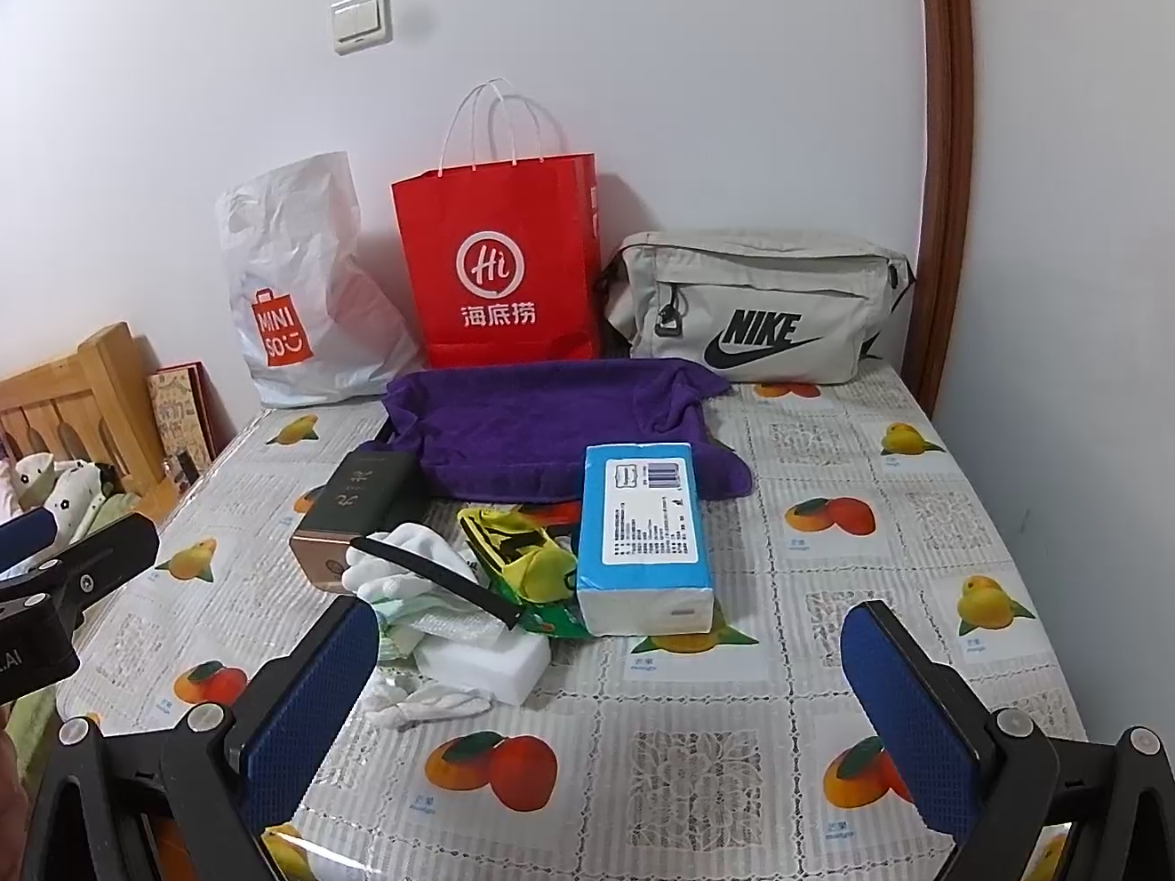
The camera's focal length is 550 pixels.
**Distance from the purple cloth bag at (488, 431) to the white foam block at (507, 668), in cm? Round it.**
About 33 centimeters

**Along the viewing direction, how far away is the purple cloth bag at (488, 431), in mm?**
About 596 millimeters

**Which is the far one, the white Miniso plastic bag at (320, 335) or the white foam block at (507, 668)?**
The white Miniso plastic bag

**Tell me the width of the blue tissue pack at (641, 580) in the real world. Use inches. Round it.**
About 3 inches

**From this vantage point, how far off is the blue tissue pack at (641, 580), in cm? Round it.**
About 35 centimeters

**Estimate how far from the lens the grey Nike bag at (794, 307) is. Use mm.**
About 610 millimeters

